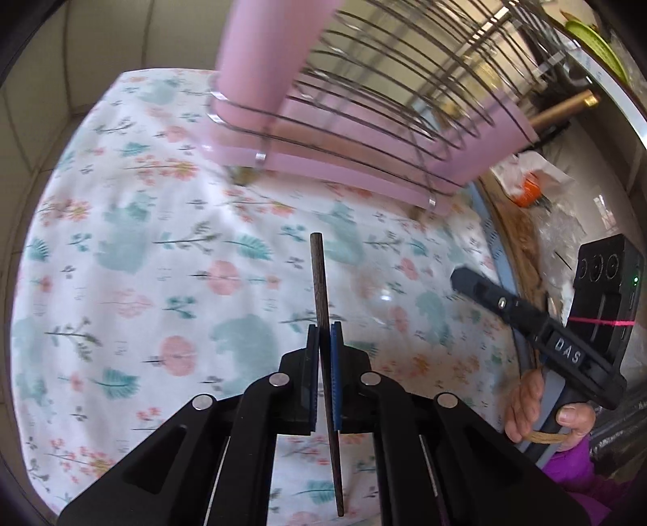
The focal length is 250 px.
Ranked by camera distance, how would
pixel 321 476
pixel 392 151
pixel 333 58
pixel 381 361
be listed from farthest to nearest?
pixel 333 58 > pixel 392 151 > pixel 381 361 > pixel 321 476

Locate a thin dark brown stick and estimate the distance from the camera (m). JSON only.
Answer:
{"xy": [324, 324], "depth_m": 0.114}

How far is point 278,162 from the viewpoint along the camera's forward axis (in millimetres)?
167

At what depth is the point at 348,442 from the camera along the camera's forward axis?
0.14 m

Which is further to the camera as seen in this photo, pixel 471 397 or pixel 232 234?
pixel 471 397

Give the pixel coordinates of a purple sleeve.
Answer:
(582, 478)

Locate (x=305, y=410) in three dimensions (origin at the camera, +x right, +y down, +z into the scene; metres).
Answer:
(-0.006, 0.045, 0.068)

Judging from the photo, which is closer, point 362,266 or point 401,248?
point 362,266

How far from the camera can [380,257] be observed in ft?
0.70

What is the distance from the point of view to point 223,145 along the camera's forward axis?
0.482ft

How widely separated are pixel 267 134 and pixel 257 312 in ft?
0.40

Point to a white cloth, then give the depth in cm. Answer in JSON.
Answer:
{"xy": [142, 251], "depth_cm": 12.7}

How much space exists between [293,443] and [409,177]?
9.41 inches

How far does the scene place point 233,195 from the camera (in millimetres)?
169

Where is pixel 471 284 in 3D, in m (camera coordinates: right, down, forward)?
(0.097, 0.012, 0.143)

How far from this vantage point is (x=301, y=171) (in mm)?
177

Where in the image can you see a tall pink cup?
(267, 53)

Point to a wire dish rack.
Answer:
(404,101)

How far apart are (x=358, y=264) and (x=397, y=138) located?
149 mm

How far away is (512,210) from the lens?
385 mm

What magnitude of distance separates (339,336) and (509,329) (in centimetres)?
31.3

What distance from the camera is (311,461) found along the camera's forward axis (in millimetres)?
120
